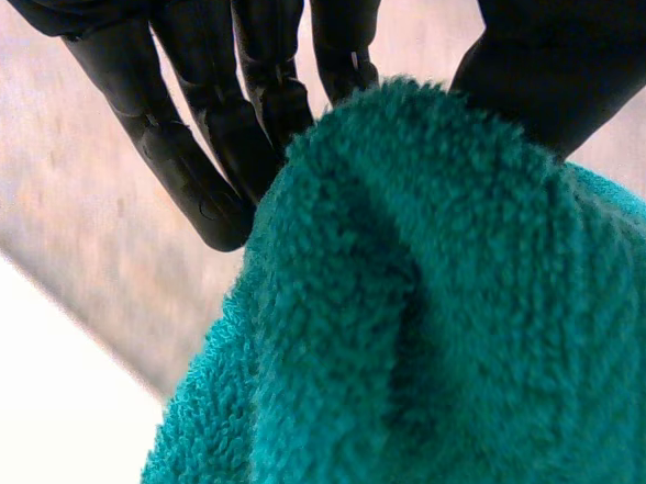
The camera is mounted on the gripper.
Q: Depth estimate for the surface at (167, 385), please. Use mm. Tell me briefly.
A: It's about 464 mm away.
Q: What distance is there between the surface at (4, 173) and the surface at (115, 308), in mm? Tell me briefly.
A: The distance is about 197 mm.
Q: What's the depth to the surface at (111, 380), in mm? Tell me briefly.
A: It's about 466 mm away.
